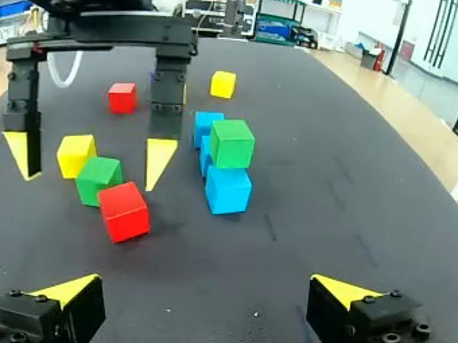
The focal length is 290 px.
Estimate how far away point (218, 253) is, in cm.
20.8
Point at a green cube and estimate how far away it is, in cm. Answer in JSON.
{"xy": [232, 141], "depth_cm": 21.9}
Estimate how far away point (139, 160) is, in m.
0.28
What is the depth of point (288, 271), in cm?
20.1
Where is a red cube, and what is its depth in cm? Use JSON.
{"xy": [121, 202], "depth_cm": 19.6}
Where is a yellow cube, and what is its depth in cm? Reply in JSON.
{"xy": [77, 148], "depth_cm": 23.7}
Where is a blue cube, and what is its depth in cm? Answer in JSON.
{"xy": [226, 188], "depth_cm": 22.3}
